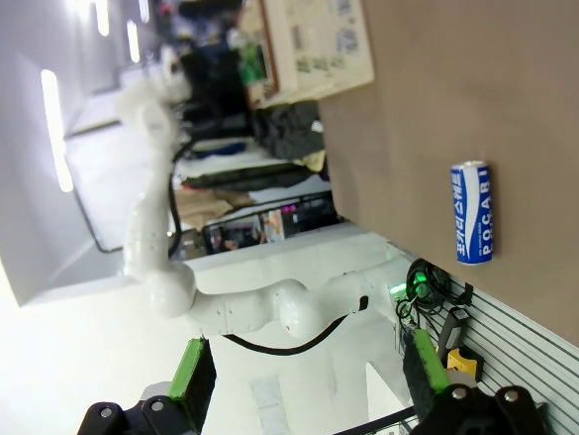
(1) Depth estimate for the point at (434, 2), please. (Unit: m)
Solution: 0.427 metres.
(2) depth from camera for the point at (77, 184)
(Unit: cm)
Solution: 189.8 centimetres.
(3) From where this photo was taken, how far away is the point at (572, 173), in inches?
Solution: 11.4 inches.
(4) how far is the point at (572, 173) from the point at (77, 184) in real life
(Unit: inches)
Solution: 88.4 inches.
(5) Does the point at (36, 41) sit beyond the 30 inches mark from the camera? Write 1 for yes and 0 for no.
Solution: 1
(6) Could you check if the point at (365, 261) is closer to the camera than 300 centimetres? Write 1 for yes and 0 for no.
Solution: 1
